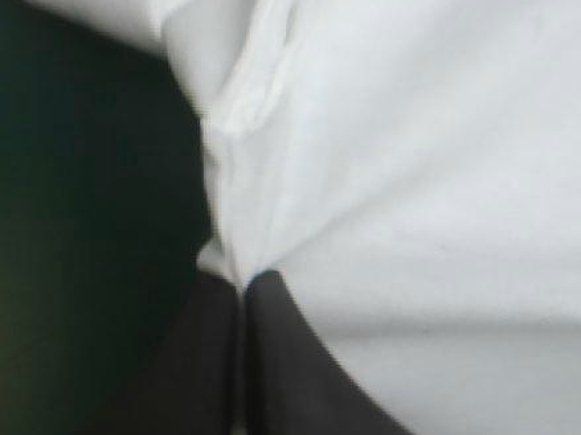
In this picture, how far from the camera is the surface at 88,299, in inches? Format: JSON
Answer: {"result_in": 10.0}
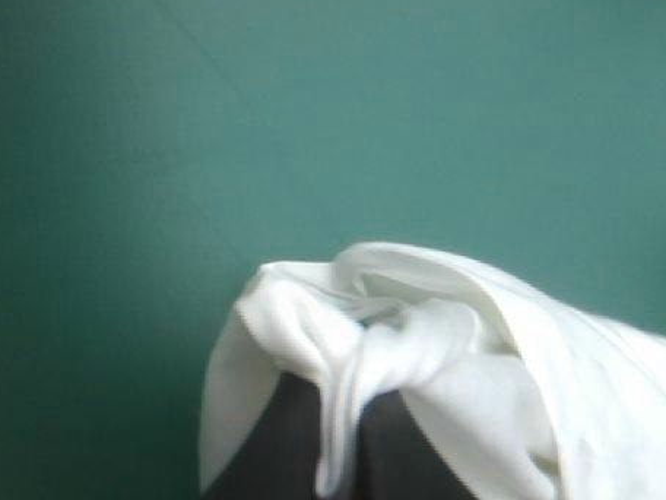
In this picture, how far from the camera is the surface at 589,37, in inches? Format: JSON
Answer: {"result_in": 13.4}
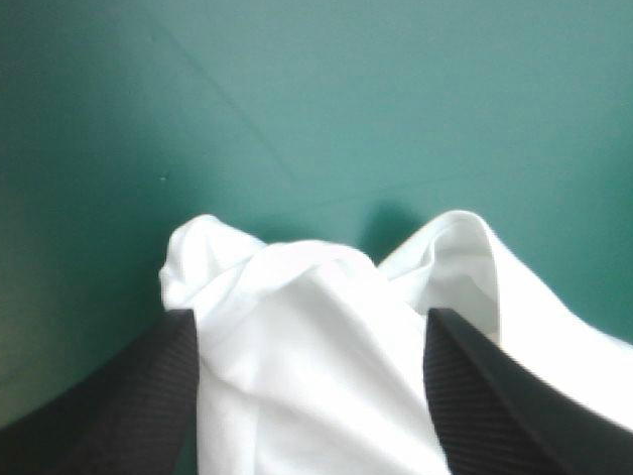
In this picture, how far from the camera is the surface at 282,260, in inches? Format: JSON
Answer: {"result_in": 6.6}
